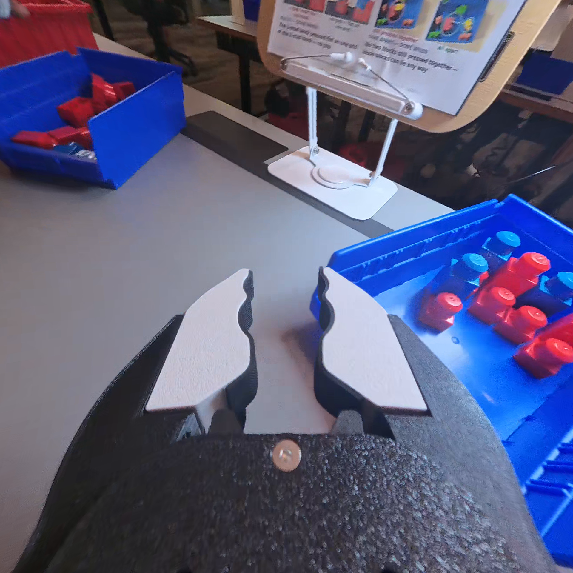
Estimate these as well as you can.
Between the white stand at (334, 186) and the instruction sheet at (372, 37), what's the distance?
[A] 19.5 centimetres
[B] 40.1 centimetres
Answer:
A
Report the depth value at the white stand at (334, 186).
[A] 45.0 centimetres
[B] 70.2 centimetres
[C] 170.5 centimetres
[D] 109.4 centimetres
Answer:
A
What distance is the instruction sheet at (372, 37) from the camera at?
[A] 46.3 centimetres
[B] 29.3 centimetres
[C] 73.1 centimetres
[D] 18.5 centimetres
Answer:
B
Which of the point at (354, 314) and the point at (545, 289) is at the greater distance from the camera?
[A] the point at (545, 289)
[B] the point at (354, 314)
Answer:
A
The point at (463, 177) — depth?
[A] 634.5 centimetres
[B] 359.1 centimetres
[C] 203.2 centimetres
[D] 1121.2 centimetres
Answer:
C
